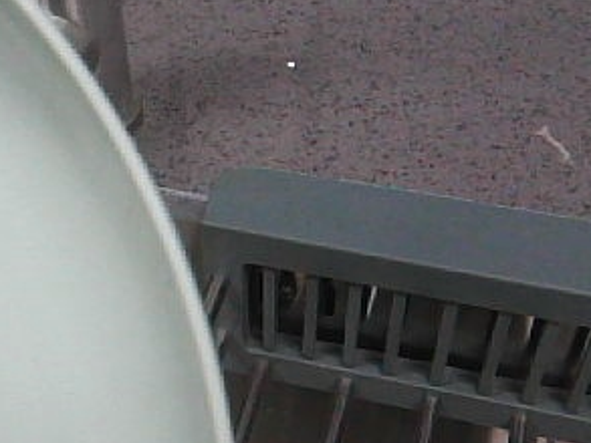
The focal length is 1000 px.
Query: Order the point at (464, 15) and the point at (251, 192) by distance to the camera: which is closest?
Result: point at (251, 192)
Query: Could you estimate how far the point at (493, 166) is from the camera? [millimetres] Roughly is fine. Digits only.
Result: 402
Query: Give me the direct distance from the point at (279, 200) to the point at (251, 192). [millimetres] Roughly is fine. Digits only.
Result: 12
